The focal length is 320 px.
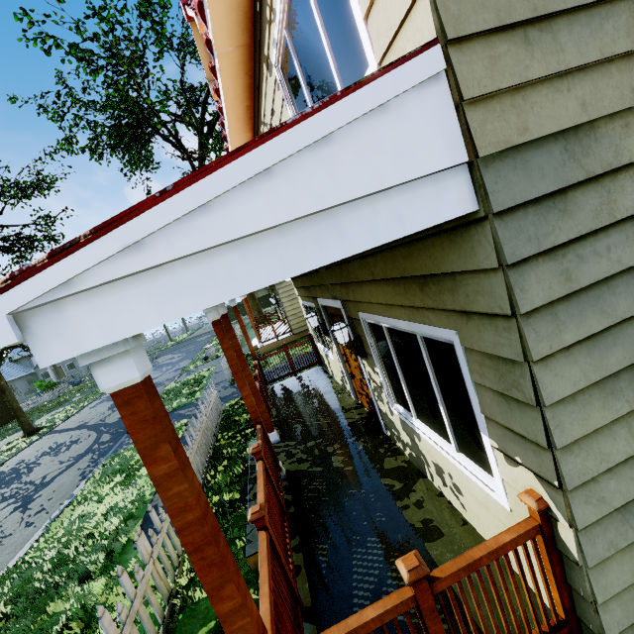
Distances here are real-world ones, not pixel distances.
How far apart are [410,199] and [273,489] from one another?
3.61 meters

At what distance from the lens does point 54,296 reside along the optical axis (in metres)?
1.16

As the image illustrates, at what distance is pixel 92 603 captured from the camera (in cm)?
431

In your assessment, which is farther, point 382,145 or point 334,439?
point 334,439

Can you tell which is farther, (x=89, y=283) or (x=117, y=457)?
(x=117, y=457)

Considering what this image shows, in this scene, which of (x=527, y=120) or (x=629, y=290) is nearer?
(x=527, y=120)

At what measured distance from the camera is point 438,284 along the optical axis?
2078 mm

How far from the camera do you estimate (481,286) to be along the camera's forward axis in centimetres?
169

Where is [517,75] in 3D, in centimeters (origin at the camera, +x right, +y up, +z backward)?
(90, 108, -143)

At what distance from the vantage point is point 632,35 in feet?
5.02

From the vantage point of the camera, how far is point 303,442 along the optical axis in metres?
5.62

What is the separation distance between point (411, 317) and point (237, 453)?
19.3 ft

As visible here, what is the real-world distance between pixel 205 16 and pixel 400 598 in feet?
19.0

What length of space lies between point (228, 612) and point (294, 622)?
143 cm

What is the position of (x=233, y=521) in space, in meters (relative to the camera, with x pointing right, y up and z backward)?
(-1.25, -3.05, -4.72)

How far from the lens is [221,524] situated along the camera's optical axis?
493 cm

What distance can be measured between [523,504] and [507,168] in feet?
6.79

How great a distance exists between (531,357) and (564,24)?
61.2 inches

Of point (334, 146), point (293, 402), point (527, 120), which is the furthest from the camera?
point (293, 402)

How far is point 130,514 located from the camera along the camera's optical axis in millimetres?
6371

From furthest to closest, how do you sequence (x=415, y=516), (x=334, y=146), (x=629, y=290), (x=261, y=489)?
(x=415, y=516), (x=261, y=489), (x=629, y=290), (x=334, y=146)

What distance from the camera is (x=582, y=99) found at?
1508 millimetres

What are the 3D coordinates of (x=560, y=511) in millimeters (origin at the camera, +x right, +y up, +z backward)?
(1347, -1078, -1756)
